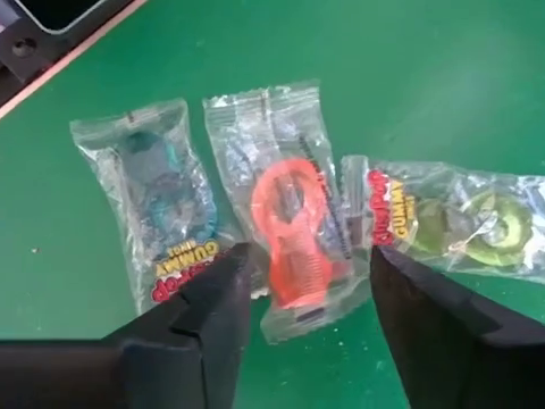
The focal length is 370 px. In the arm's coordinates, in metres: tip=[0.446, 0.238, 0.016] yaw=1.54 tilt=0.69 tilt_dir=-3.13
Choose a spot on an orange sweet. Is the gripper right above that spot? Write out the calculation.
Orange sweet: at (293, 222)
Spot straight below the gripper: (322, 267)
Offset right in the picture ≈ -0.008 m
Offset up in the picture ≈ 0.014 m
Picture right, in the arm's axes = (cos(yaw), sin(yaw)) = (cos(1.54), sin(1.54)) = (0.031, 1.000)
Picture up, in the arm's axes = (-sin(yaw), cos(yaw)) = (-1.000, 0.031)
Move = offset right × picture right + offset up × picture up = -0.008 × (0.031, 1.000) + 0.014 × (-1.000, 0.031) = (-0.014, -0.008) m
Target = tip + move = (0.446, 0.238) + (-0.014, -0.008) = (0.432, 0.230) m
Length of the move = √((-0.014)² + (-0.008)²) = 0.016 m
Lined up (within 0.02 m)? 0.016 < 0.02, so yes
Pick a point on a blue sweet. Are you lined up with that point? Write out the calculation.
Blue sweet: at (164, 210)
Spot straight below the gripper: (322, 267)
Offset right in the picture ≈ -0.050 m
Offset up in the picture ≈ 0.018 m
Picture right, in the arm's axes = (cos(yaw), sin(yaw)) = (cos(1.54), sin(1.54)) = (0.031, 1.000)
Picture up, in the arm's axes = (-sin(yaw), cos(yaw)) = (-1.000, 0.031)
Move = offset right × picture right + offset up × picture up = -0.050 × (0.031, 1.000) + 0.018 × (-1.000, 0.031) = (-0.020, -0.049) m
Target = tip + move = (0.446, 0.238) + (-0.020, -0.049) = (0.426, 0.189) m
Length of the move = √((-0.020)² + (-0.049)²) = 0.053 m
Lined up (within 0.02 m)? 0.053 ≥ 0.02, so no
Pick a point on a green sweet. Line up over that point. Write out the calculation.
Green sweet: at (469, 222)
Spot straight below the gripper: (322, 267)
Offset right in the picture ≈ 0.050 m
Offset up in the picture ≈ 0.016 m
Picture right, in the arm's axes = (cos(yaw), sin(yaw)) = (cos(1.54), sin(1.54)) = (0.031, 1.000)
Picture up, in the arm's axes = (-sin(yaw), cos(yaw)) = (-1.000, 0.031)
Move = offset right × picture right + offset up × picture up = 0.050 × (0.031, 1.000) + 0.016 × (-1.000, 0.031) = (-0.014, 0.050) m
Target = tip + move = (0.446, 0.238) + (-0.014, 0.050) = (0.432, 0.288) m
Length of the move = √((-0.014)² + 0.050²) = 0.052 m
Lined up already (within 0.02 m)? 0.052 ≥ 0.02, so no
